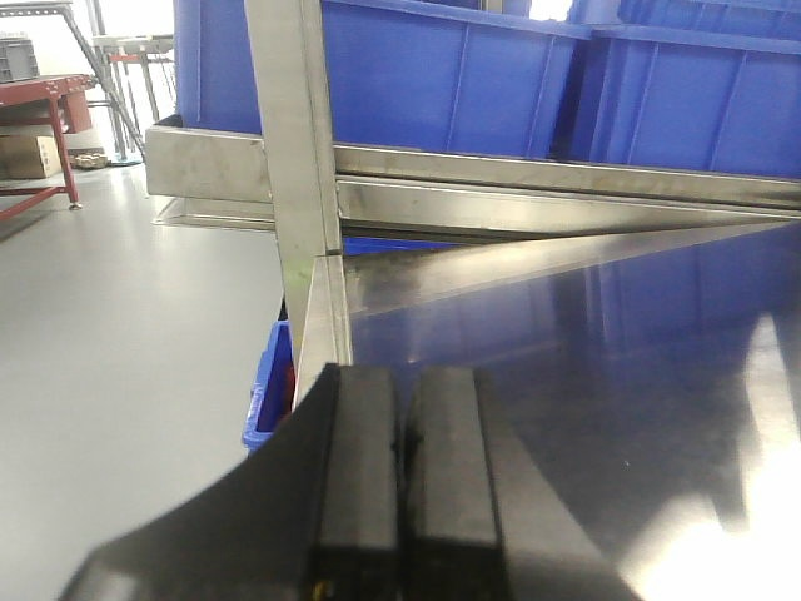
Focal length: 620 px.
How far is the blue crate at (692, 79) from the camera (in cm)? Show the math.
Real size: about 14.5 cm
Endpoints: (685, 168), (696, 31)
Size in the image = sqrt((696 - 685)^2 + (168 - 31)^2) = 137 px
Distance = focal length * real size / size in the image = 620 * 14.5 / 137 = 65.6 cm
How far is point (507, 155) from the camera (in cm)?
74.0
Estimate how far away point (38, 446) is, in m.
1.446
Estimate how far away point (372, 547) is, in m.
0.069
